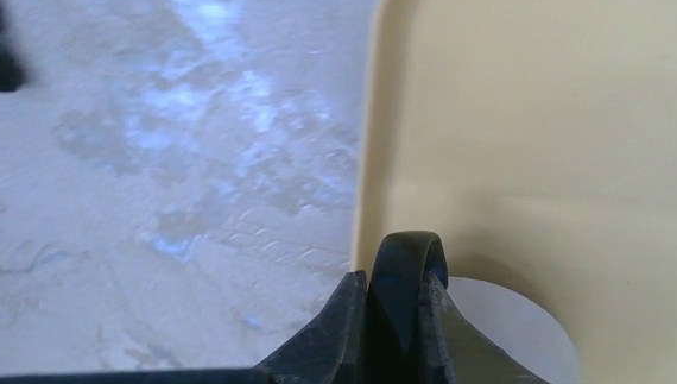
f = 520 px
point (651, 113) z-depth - 15 centimetres
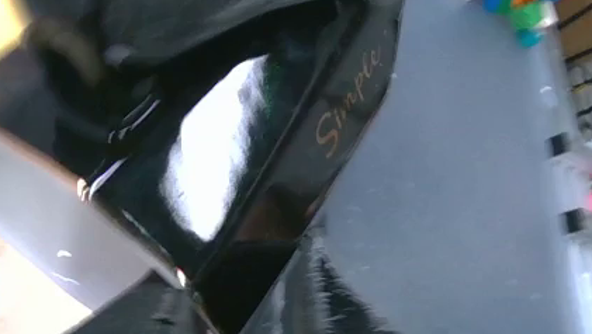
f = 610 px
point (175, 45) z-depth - 9 centimetres
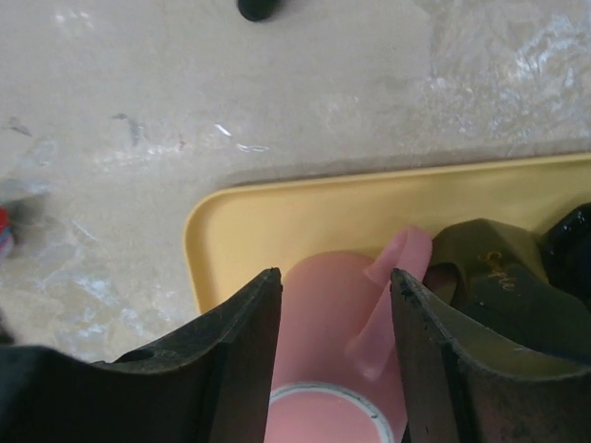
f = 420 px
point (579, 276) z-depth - 18 centimetres
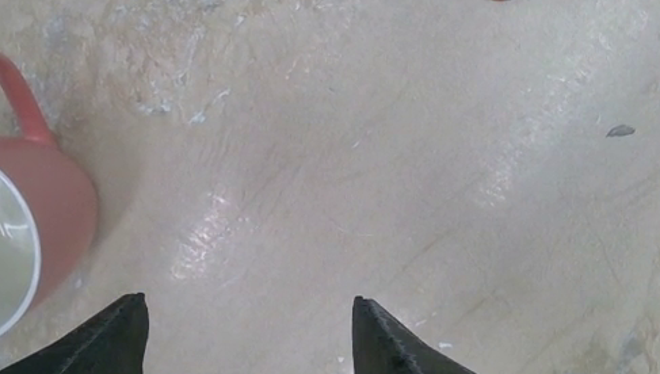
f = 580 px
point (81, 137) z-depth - 30 centimetres
